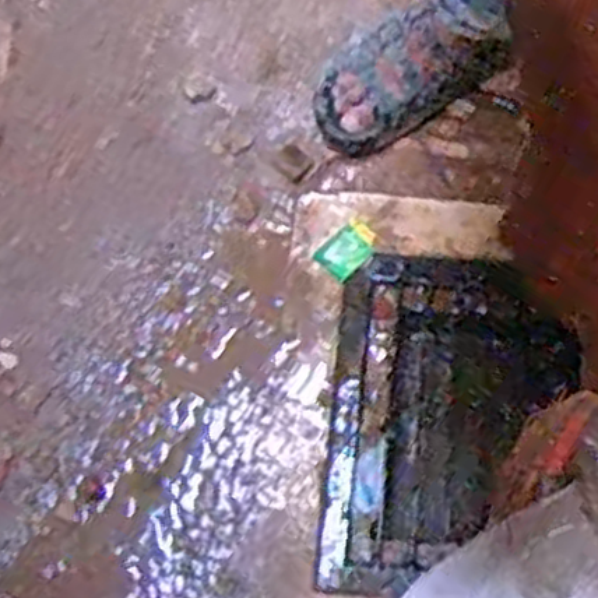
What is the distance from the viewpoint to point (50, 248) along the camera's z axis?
42.01 inches

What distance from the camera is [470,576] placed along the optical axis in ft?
1.78

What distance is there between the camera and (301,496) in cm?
101.8

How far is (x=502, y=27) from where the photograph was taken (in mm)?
1015

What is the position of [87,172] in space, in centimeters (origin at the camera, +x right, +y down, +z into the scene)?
(-21.9, -13.4, 108.1)

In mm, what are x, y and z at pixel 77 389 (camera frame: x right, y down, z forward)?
(-218, 89, 1042)

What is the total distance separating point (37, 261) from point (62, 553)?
29.1cm

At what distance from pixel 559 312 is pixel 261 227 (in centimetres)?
33.2

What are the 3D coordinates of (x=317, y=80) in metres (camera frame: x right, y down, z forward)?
(0.021, -0.237, 1.080)

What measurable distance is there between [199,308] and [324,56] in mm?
311

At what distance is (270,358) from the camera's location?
3.418 feet

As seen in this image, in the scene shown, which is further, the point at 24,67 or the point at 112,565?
the point at 24,67

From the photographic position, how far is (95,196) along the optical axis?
107.7 cm

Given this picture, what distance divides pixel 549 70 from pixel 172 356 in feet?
1.64

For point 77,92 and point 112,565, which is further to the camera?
point 77,92

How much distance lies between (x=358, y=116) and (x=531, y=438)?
383 mm

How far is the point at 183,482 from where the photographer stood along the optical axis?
1.02 metres

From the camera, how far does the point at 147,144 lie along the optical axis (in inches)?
42.85

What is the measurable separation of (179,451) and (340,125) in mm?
371

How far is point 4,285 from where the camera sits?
1.06 metres
